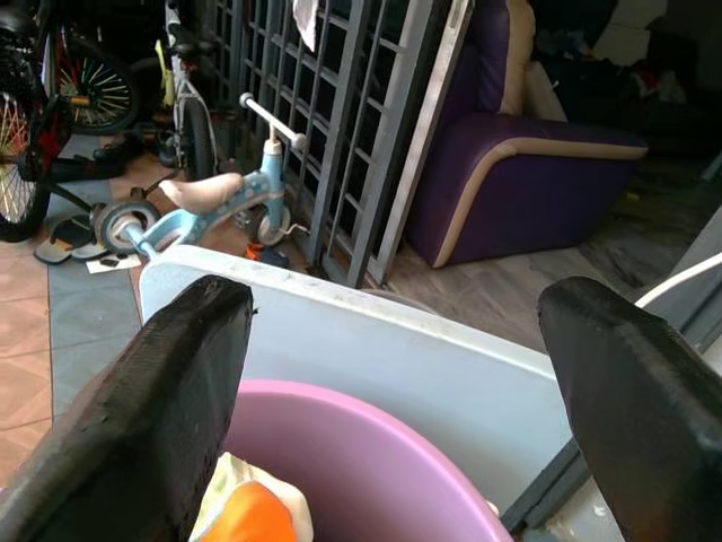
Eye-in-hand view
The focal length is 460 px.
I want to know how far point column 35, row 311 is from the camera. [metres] 1.068 m
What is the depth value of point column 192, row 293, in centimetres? 8.5 cm
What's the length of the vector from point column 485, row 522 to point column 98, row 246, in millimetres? 1291 mm
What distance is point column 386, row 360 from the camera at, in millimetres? 360 mm
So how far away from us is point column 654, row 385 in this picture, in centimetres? 6.4 cm
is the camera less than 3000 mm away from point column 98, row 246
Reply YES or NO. YES
